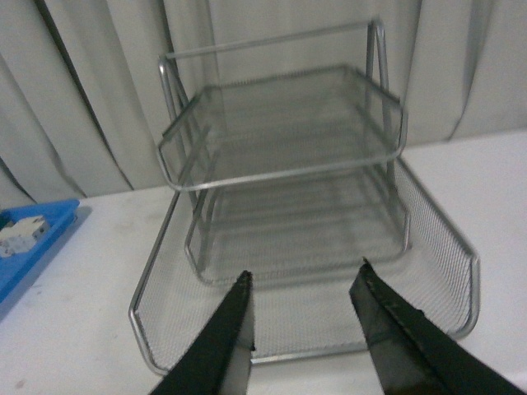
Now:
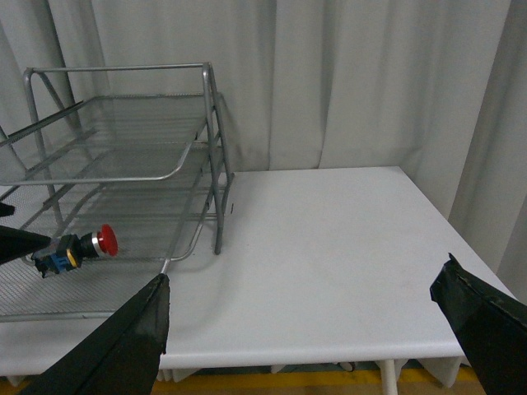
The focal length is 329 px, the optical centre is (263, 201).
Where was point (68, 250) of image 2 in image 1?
moved
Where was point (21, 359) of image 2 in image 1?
out of view
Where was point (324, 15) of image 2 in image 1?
out of view
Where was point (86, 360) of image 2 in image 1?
on the gripper
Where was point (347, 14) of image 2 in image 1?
out of view
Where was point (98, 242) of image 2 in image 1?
moved
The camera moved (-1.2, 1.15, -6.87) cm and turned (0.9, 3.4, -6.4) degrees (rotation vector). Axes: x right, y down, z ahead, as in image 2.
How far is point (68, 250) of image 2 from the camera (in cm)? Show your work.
Same point in image 1: it moved, so can't triangulate
Depth by eye ≈ 33.8 cm
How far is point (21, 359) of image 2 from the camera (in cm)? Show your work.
Same point in image 1: out of view, so can't triangulate
Depth by eye ≈ 36.9 cm
